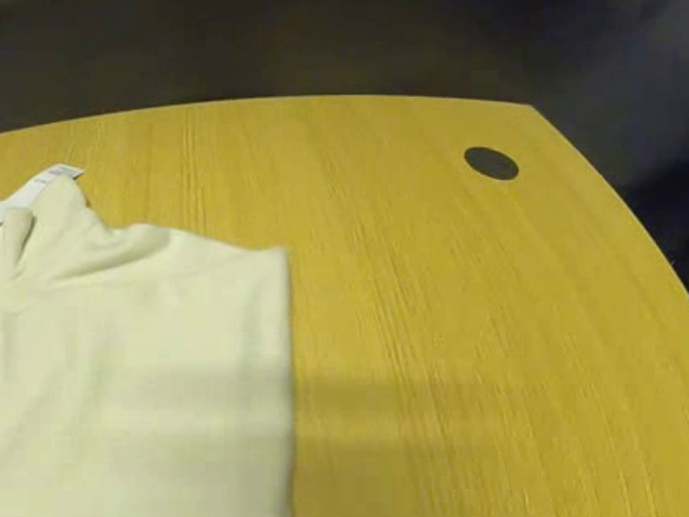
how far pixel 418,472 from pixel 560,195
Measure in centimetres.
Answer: 36.6cm
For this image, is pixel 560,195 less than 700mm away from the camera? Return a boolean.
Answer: True
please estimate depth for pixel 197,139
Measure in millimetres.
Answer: 507mm
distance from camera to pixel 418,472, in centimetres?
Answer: 27.8cm
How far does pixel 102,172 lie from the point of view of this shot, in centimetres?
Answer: 45.7cm
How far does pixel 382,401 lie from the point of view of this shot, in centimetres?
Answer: 31.0cm
